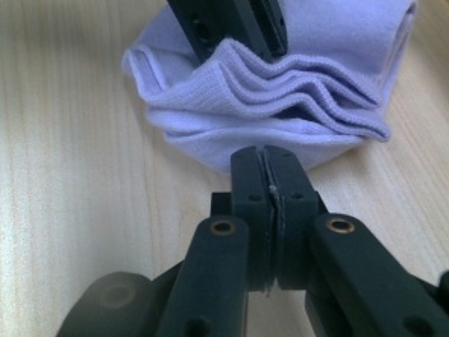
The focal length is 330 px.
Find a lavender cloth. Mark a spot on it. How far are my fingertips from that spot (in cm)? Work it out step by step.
Where the fingertips would meet: at (257, 173), depth ≈ 11.2 cm
Lavender cloth: at (302, 103), depth ≈ 9.5 cm
Ahead = object depth − fingertip depth = 9.5 − 11.2 = -1.7 cm
Right of the fingertips ≈ 1.2 cm
Down from the fingertips ≈ -2.1 cm
Straight-line distance = √(ahead² + right² + down²) = √((-1.7)² + 1.2² + (-2.1)²) = 3.0 cm
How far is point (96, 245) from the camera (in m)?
0.116
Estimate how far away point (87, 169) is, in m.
0.129
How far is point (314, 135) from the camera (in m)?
0.095
